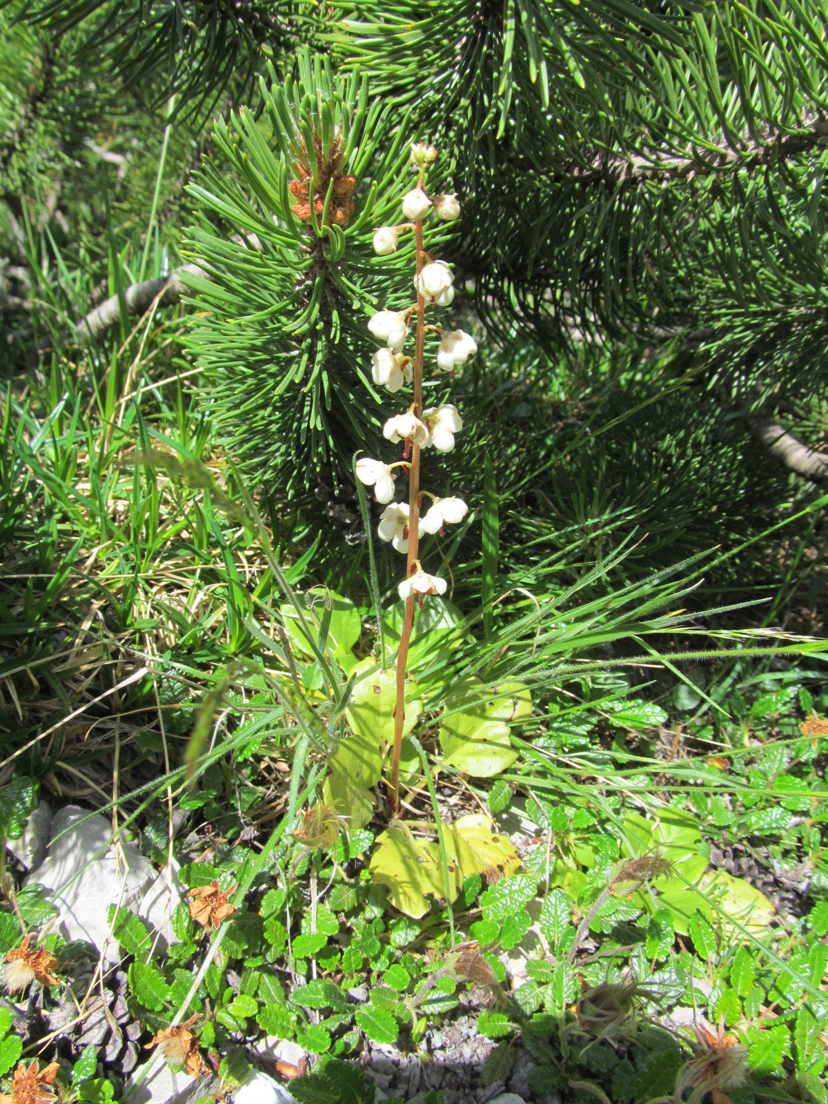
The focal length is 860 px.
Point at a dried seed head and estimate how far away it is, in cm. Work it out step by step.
Pixel: (612, 1008)
Edges: (577, 1021), (656, 993)
Size in pixels = sqrt((656 - 577)**2 + (1021 - 993)**2) = 84 px
Actual size ~ 2.7 cm
Distance from the camera = focal length * actual size / size in pixels = 860 * 2.7 / 84 = 27.6 cm
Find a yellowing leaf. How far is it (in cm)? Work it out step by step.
Pixel: (481, 726)
Edges: (461, 771), (504, 680)
Size in pixels = sqrt((504 - 461)**2 + (771 - 680)**2) = 101 px
Actual size ~ 3.6 cm
Distance from the camera = focal length * actual size / size in pixels = 860 * 3.6 / 101 = 30.7 cm
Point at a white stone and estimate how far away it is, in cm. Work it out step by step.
Pixel: (90, 877)
Edges: (74, 805), (108, 965)
Size in pixels = sqrt((108 - 74)**2 + (965 - 805)**2) = 164 px
Actual size ~ 5.3 cm
Distance from the camera = focal length * actual size / size in pixels = 860 * 5.3 / 164 = 27.8 cm
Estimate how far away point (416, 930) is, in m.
0.280
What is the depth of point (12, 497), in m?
0.316
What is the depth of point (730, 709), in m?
0.366
